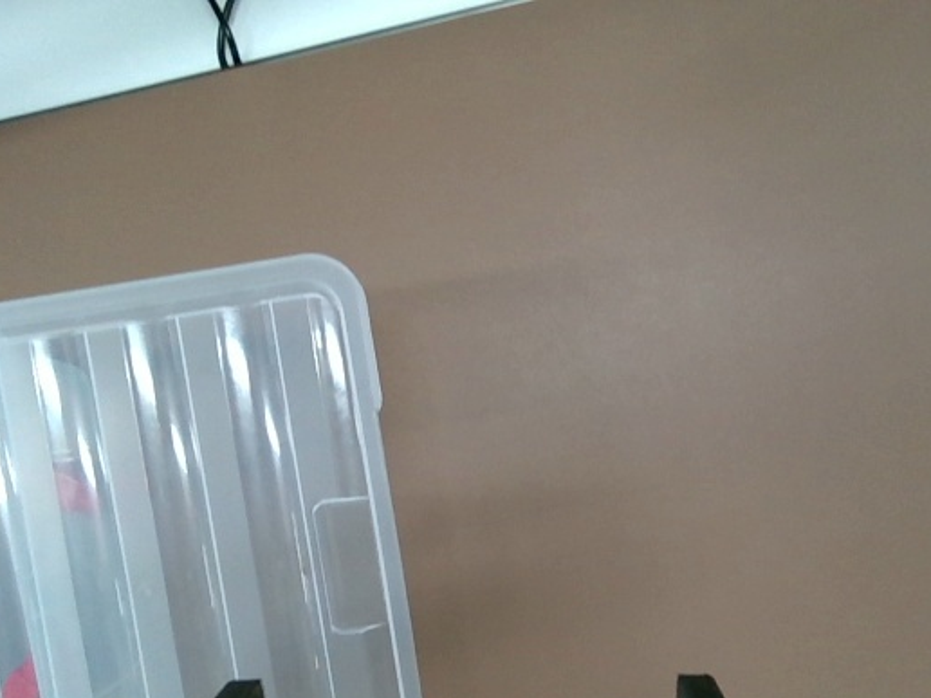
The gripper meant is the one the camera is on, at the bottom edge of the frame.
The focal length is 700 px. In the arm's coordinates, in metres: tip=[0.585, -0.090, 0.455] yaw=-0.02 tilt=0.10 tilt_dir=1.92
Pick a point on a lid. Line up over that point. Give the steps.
Lid: pixel (172, 541)
Where the gripper would land: (520, 491)
Error right in the image ≈ -0.258 m
Error up in the image ≈ -0.025 m
Image right, in the arm's axes = (cos(yaw), sin(yaw)) = (cos(-0.02), sin(-0.02)) = (1.000, -0.020)
Image up, in the arm's axes = (-sin(yaw), cos(yaw)) = (0.020, 1.000)
Move = error right × image right + error up × image up = -0.258 × (1.000, -0.020) + (-0.025) × (0.020, 1.000) = (-0.259, -0.020) m
New position = tip + move = (0.585, -0.090) + (-0.259, -0.020) = (0.326, -0.110) m
Length of the move = √((-0.259)² + (-0.020)²) = 0.260 m
Lined up to begin with (within 0.02 m)? 0.260 ≥ 0.02, so no
